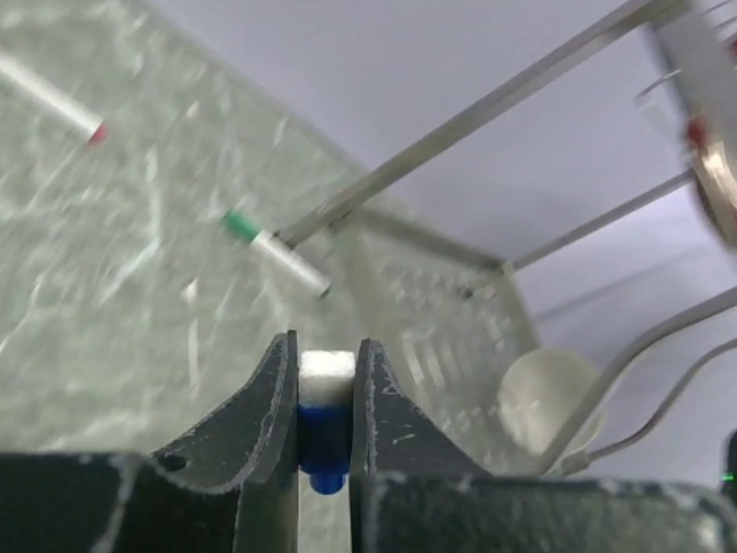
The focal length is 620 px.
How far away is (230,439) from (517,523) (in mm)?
59

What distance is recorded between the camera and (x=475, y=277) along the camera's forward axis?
83.6cm

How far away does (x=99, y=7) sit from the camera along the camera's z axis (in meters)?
0.515

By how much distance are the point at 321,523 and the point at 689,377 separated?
2.564 feet

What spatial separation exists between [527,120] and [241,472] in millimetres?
770

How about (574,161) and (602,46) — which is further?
(574,161)

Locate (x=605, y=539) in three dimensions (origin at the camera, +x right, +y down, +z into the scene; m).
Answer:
(0.013, 0.014, 0.033)

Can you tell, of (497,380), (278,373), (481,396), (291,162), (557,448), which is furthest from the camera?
(497,380)

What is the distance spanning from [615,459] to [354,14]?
0.651 m

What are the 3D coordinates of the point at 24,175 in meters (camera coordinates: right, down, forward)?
(-0.212, -0.063, 0.375)

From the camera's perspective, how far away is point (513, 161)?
2.731 ft

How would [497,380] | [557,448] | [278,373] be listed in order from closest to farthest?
[278,373]
[557,448]
[497,380]

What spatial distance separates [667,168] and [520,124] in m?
0.249

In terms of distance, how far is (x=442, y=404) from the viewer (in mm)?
659

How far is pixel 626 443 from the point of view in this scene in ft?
2.430

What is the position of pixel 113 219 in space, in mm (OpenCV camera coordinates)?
(-173, -39, 416)

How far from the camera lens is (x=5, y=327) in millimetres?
320

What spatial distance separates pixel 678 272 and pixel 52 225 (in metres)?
0.795

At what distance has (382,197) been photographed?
2.663ft

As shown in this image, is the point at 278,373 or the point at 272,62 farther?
the point at 272,62

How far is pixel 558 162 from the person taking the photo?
0.843 metres

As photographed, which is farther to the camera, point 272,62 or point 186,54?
point 272,62

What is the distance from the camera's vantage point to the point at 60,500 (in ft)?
0.110
